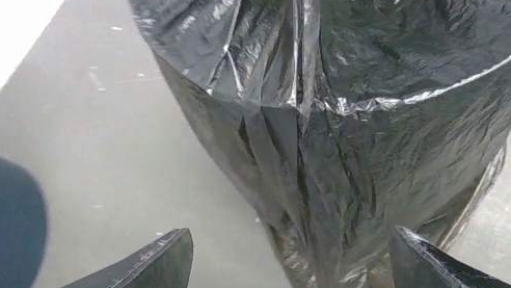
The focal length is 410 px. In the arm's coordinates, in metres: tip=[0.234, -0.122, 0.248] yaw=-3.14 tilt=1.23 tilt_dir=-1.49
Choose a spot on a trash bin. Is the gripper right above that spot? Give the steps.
Trash bin: at (353, 76)
Where the gripper would land: (331, 280)
Error right in the picture ≈ 0.027 m
Error up in the picture ≈ 0.059 m
Picture right, in the arm's axes = (cos(yaw), sin(yaw)) = (cos(-3.14), sin(-3.14)) = (-1.000, -0.002)
Picture up, in the arm's axes = (-sin(yaw), cos(yaw)) = (0.002, -1.000)
Move = error right · picture right + error up · picture up = 0.027 · (-1.000, -0.002) + 0.059 · (0.002, -1.000) = (-0.027, -0.059) m
Goal = tip + move = (0.234, -0.122) + (-0.027, -0.059) = (0.207, -0.181) m
Length of the move = √((-0.027)² + (-0.059)²) = 0.065 m
Lined up (within 0.02 m)? 0.065 ≥ 0.02, so no
